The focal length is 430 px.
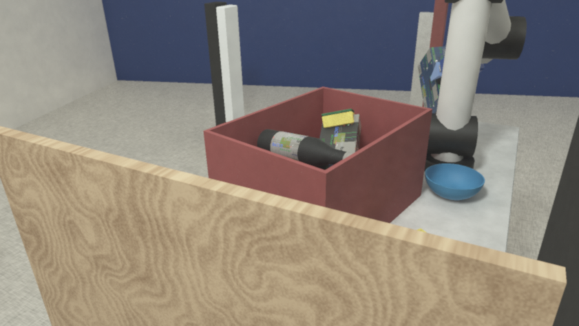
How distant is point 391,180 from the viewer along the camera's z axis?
2.886ft

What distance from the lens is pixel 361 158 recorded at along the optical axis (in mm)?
753

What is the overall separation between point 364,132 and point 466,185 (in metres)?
0.284

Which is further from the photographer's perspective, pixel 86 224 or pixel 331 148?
pixel 331 148

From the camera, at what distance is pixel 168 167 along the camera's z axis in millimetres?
2885

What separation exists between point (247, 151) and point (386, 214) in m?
0.337

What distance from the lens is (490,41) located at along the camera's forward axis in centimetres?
109.4

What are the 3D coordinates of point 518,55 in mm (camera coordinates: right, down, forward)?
(594, -277, 1113)

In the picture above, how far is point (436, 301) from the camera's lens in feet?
1.233

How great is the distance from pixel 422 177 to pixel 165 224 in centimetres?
68.5

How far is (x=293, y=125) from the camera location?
1.061 m

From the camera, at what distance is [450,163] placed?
1.088 meters

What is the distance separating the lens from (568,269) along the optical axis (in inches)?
41.20

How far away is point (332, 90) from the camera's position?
109.9cm

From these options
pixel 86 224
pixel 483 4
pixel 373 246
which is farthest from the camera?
pixel 483 4

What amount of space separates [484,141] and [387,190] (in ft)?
2.037

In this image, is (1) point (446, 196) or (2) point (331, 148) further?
(1) point (446, 196)

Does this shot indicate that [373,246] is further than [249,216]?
No

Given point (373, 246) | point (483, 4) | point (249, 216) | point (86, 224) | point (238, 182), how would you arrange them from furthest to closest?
point (483, 4) → point (238, 182) → point (86, 224) → point (249, 216) → point (373, 246)

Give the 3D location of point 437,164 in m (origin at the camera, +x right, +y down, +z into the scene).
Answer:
(0.375, 0.004, 1.085)

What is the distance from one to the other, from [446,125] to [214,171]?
602 millimetres

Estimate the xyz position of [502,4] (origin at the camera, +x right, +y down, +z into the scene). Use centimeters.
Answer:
(49.5, -36.7, 99.8)

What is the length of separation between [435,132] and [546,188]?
1.856 meters
